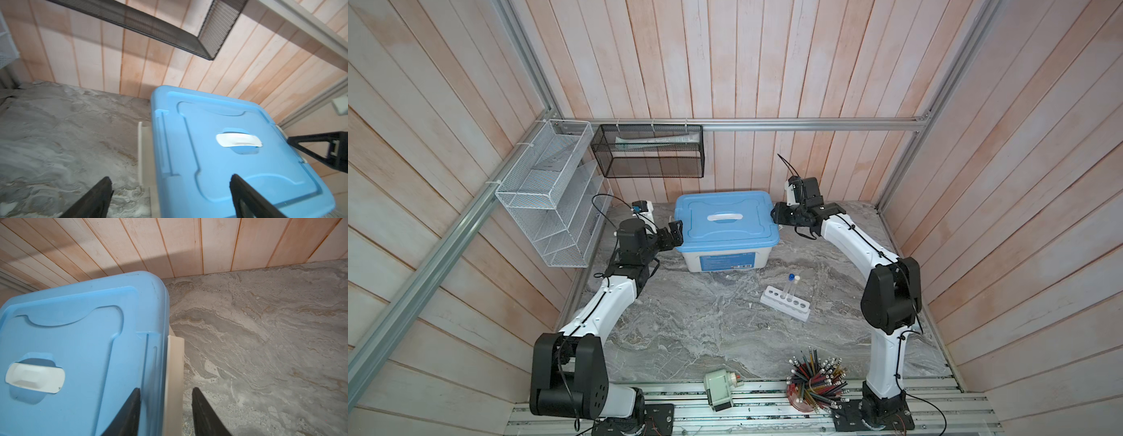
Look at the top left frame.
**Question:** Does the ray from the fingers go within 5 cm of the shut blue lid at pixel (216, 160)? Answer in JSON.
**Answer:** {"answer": false}

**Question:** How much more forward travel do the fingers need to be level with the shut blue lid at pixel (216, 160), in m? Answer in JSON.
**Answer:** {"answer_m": 0.072}

